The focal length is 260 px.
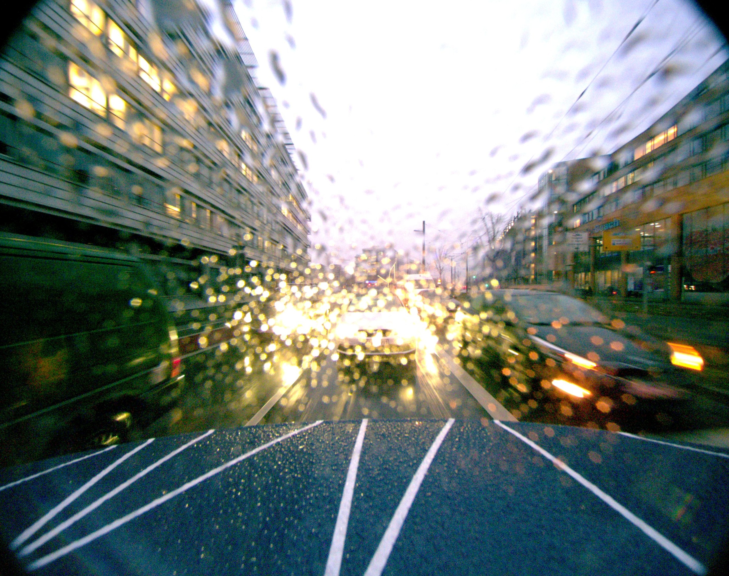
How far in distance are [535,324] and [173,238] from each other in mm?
18014

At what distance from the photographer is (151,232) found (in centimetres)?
1349

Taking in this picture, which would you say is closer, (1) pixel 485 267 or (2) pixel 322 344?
(2) pixel 322 344

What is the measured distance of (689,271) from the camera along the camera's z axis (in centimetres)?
3071

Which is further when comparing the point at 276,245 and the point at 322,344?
the point at 276,245

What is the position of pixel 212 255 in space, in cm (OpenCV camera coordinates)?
(-1246, -285, 2084)

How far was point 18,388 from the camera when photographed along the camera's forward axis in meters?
1.47

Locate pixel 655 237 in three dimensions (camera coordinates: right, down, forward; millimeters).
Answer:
(30523, -5657, 26983)

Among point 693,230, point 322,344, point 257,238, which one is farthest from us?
point 693,230

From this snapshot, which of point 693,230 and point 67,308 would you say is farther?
point 693,230

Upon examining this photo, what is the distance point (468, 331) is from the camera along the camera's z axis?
224 inches

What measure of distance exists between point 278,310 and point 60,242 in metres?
11.2

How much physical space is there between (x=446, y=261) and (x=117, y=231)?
72.1ft

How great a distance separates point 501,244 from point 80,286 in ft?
45.8

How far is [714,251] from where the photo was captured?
28307mm

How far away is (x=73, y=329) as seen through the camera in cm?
179

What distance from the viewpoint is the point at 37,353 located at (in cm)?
158

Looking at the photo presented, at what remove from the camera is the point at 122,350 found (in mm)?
2075

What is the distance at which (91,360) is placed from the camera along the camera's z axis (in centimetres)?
185

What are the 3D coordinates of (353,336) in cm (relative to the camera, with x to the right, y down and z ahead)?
(-25, 91, 513)

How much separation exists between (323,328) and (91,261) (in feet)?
37.8

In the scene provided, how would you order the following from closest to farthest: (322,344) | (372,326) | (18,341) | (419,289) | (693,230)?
(18,341), (372,326), (322,344), (419,289), (693,230)

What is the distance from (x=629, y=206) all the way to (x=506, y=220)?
4333 centimetres
